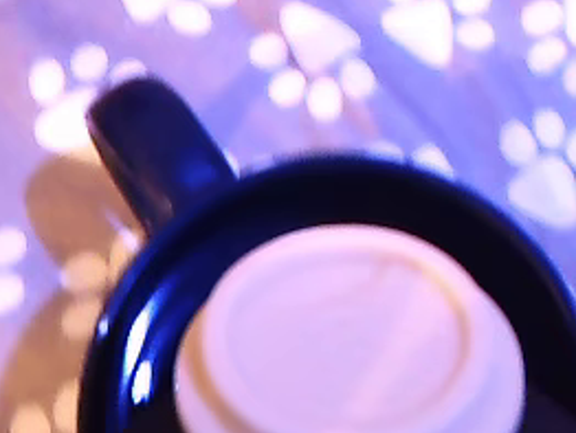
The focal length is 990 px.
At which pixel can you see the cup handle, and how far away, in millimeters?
(150, 150), 176 millimeters

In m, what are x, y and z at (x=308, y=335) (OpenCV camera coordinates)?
(0.002, 0.012, 0.102)

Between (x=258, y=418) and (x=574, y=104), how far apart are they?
0.201 m

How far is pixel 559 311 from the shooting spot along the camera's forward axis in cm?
16.3

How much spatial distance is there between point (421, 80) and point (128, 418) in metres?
0.144

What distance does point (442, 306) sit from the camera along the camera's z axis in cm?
10.5

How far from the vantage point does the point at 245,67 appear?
0.882 feet

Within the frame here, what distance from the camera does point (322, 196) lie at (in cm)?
17.0

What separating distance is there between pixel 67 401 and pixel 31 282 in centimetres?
3.1

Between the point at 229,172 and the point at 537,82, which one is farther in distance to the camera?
the point at 537,82

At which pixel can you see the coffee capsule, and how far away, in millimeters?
[348,385], 98 millimeters

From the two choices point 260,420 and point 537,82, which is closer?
point 260,420

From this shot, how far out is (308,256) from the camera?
4.31 inches

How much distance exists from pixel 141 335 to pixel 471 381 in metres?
0.077

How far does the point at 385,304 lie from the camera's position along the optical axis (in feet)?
0.343

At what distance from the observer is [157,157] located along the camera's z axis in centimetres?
17.5

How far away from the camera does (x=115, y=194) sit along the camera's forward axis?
25.7cm

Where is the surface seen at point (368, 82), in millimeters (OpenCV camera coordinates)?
(22, -37, 270)

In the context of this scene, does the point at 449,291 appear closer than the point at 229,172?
Yes
